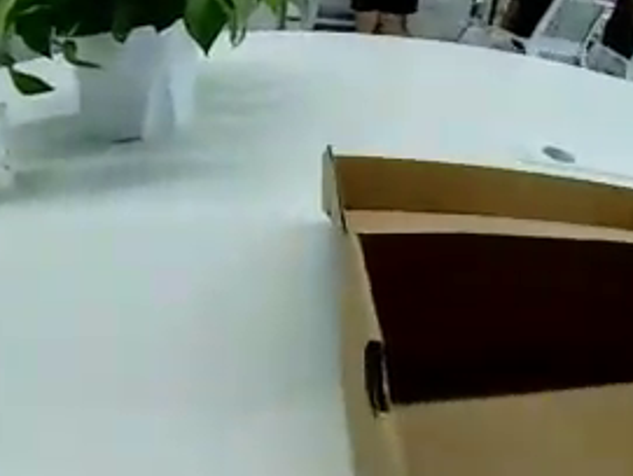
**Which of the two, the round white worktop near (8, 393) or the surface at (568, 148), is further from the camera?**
surface at (568, 148)

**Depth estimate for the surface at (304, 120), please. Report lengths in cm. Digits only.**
55.8

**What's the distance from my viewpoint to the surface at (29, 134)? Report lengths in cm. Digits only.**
57.5

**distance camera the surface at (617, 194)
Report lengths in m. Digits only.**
0.367

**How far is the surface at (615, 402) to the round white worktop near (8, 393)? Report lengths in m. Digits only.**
0.362

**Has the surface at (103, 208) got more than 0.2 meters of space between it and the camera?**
yep

